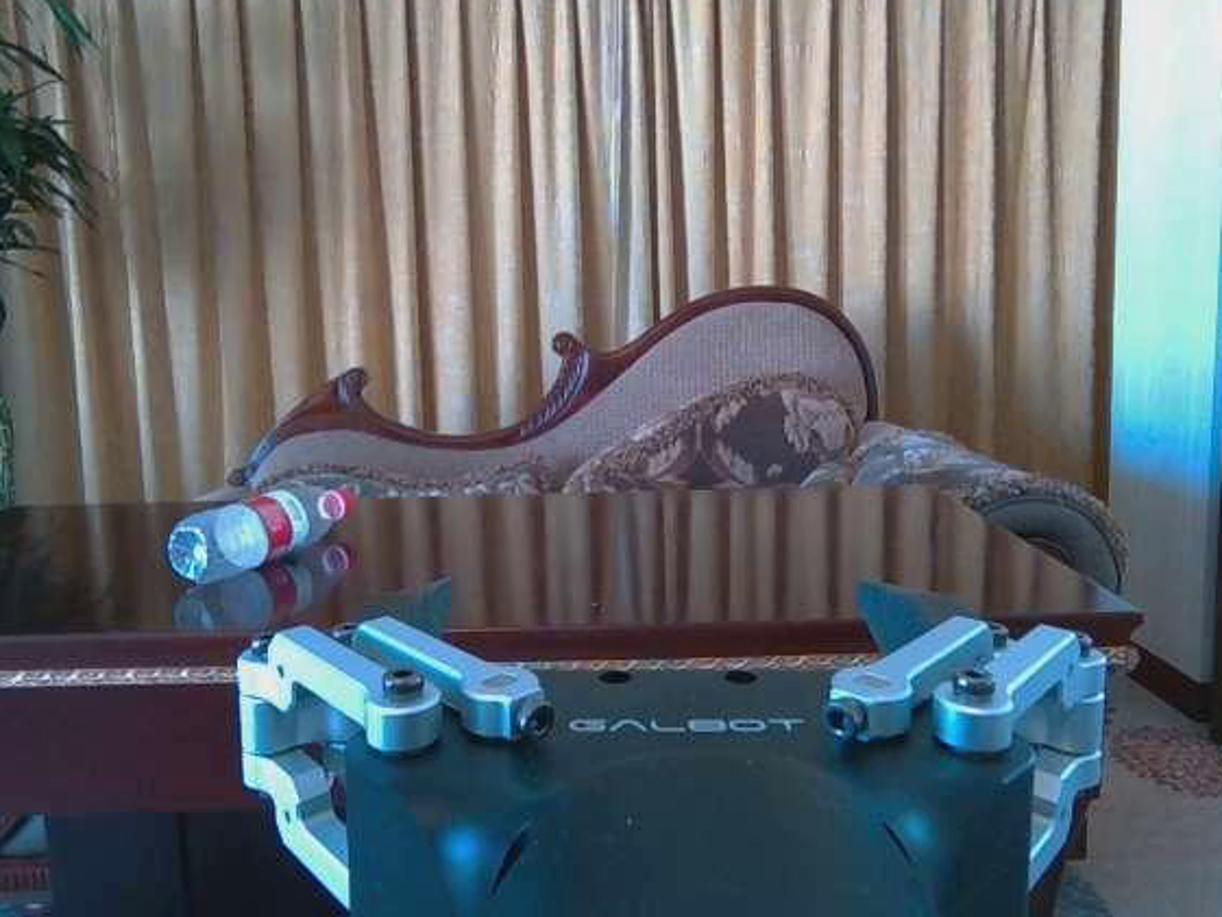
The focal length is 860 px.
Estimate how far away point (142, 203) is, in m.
2.719
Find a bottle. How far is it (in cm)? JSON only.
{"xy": [236, 536], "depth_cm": 75.8}
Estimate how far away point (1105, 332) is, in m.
2.754
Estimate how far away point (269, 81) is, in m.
2.689
